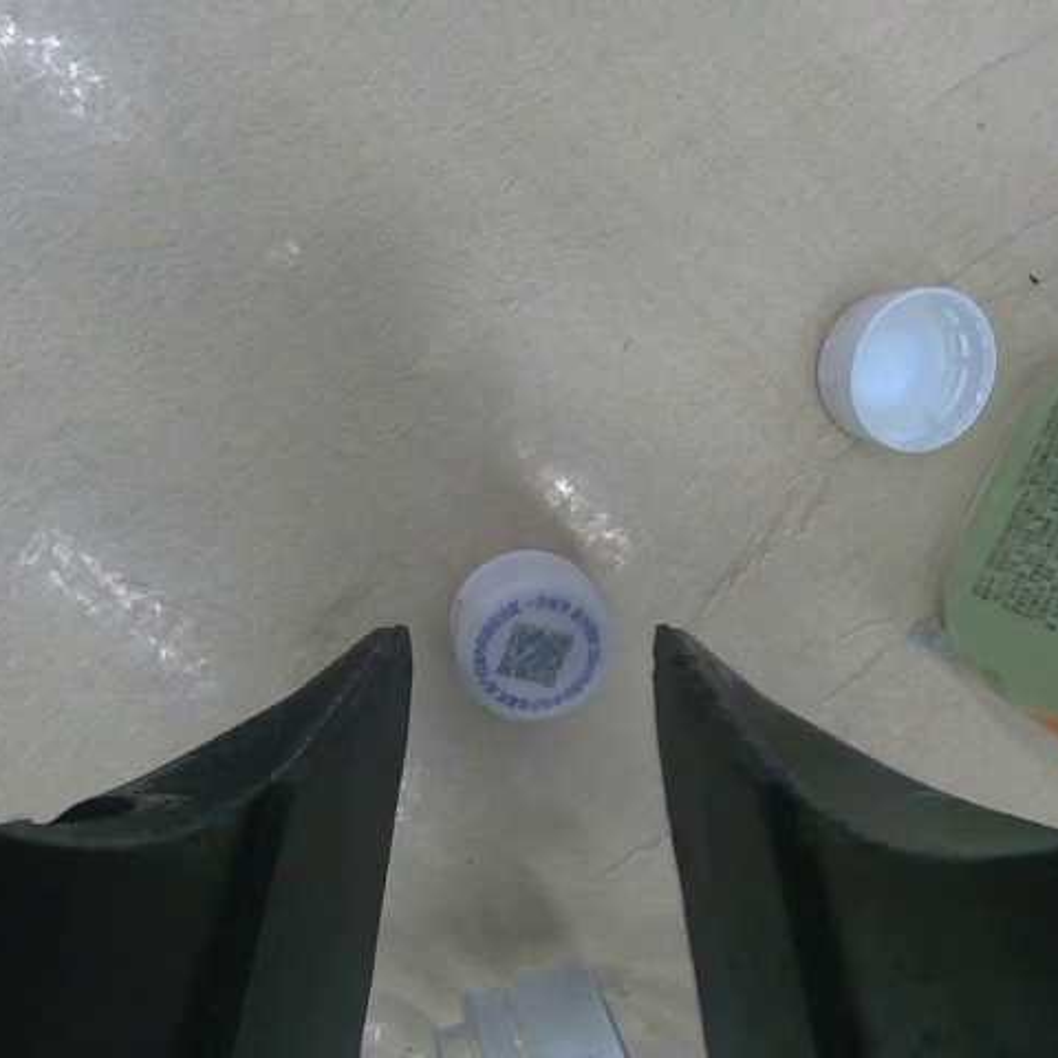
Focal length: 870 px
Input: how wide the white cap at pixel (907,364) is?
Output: 3.3 centimetres
